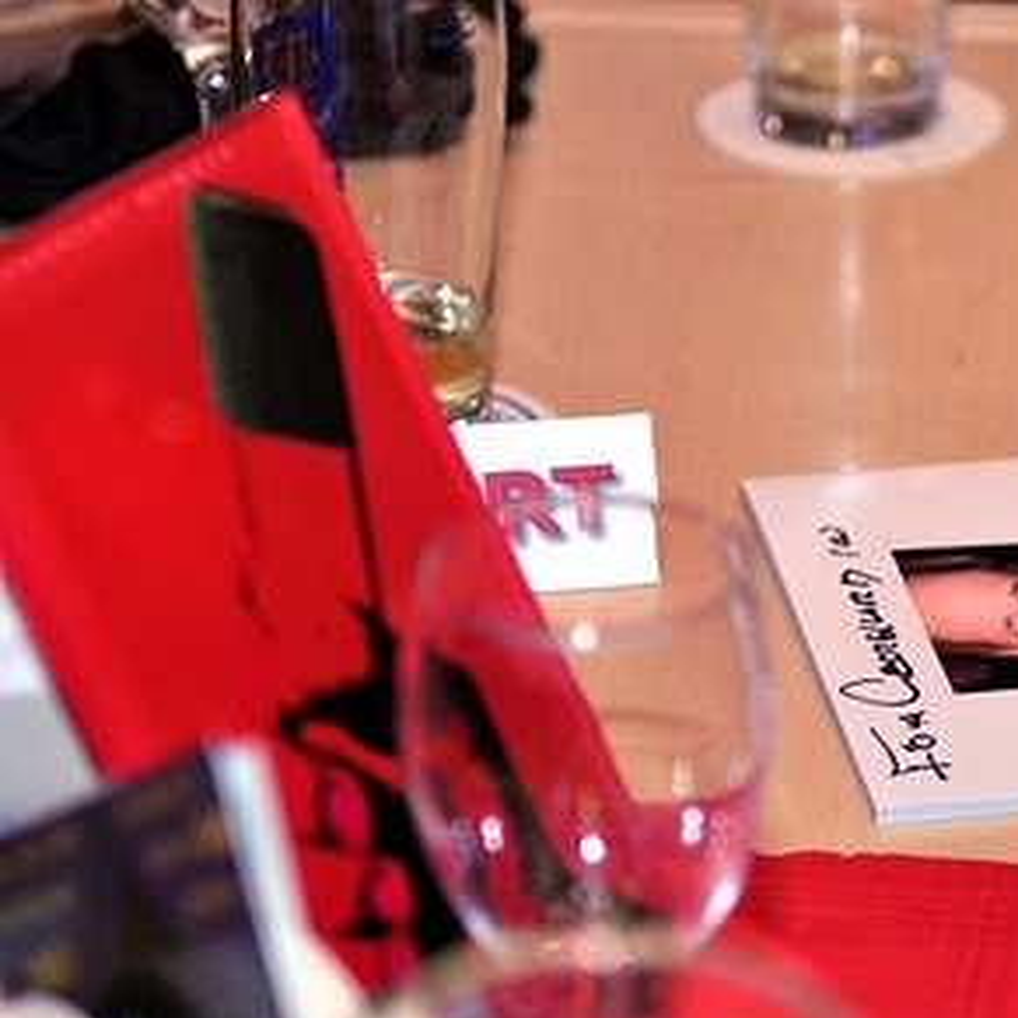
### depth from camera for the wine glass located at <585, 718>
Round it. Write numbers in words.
Ninety-eight centimetres.

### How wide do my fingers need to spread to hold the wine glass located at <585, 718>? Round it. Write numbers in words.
Eight centimetres.

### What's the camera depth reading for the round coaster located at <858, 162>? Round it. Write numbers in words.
One hundred forty-six centimetres.

